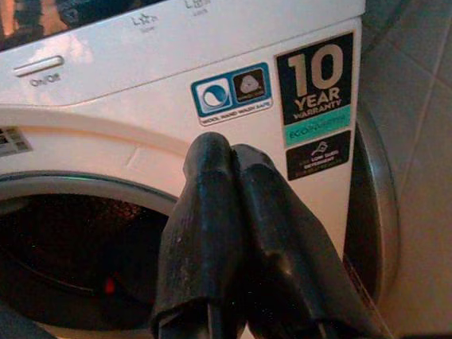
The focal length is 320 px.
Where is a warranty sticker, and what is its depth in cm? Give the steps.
Pixel: (317, 80)
Edges: (280, 94), (352, 85)
Span in the image = sqrt((352 - 280)^2 + (94 - 85)^2) = 73 px
Real span: about 4.8 cm
Depth = focal length * real span / span in the image = 320 * 4.8 / 73 = 21.0 cm
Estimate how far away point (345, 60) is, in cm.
20.0
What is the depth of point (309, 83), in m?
0.205
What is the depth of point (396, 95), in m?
0.349
